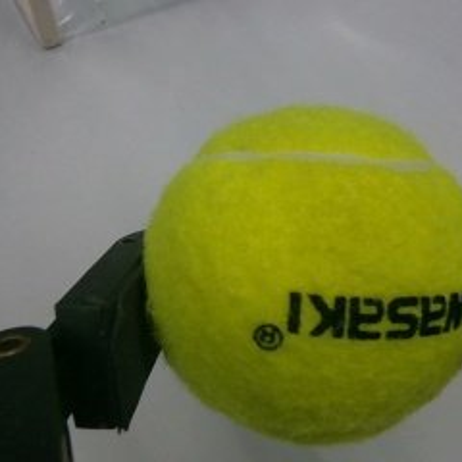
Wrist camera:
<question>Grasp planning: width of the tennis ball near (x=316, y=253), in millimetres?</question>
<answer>About 55 millimetres.</answer>
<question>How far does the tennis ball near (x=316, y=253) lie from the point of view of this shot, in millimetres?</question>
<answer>About 61 millimetres.</answer>
